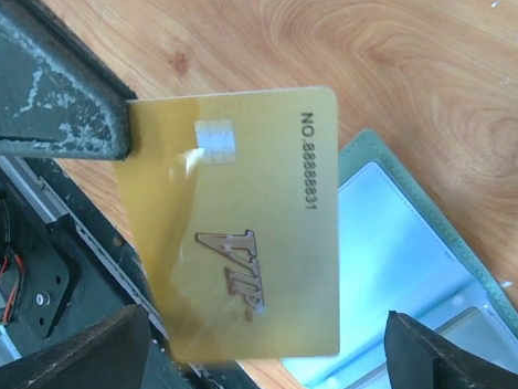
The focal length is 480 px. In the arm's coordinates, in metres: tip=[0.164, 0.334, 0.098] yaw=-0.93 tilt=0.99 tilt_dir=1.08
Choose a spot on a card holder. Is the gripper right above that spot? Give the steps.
Card holder: at (413, 272)
Where the gripper would land: (264, 318)
Error right in the picture ≈ 0.024 m
Error up in the picture ≈ 0.012 m
Picture right, in the arm's axes = (cos(yaw), sin(yaw)) = (cos(-0.93), sin(-0.93)) = (0.598, -0.802)
Picture up, in the arm's axes = (-sin(yaw), cos(yaw)) = (0.802, 0.598)
Move = error right × picture right + error up × picture up = 0.024 × (0.598, -0.802) + 0.012 × (0.802, 0.598) = (0.024, -0.012) m
Goal = tip + move = (0.164, 0.334) + (0.024, -0.012) = (0.188, 0.322) m
Distance to move = √(0.024² + (-0.012)²) = 0.027 m
Lined up (within 0.02 m)? 0.027 ≥ 0.02, so no
